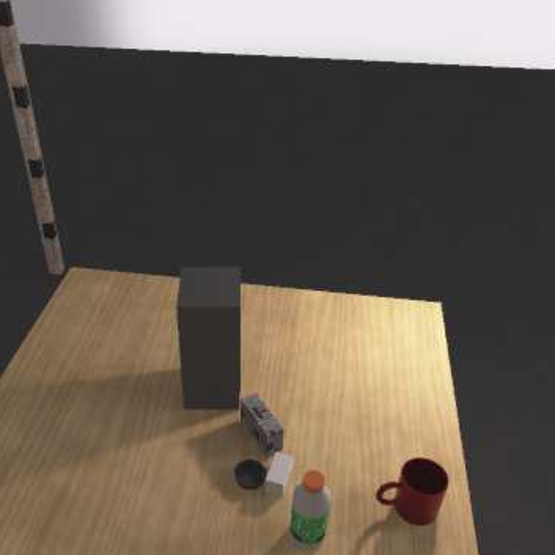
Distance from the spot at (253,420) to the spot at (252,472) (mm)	86
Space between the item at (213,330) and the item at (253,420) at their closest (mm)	21
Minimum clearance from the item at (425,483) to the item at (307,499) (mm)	86
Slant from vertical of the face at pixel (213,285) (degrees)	90
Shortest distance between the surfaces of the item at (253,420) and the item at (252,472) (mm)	26
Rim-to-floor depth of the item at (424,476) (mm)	74
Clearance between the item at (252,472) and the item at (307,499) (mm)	79
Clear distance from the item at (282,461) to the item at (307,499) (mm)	46
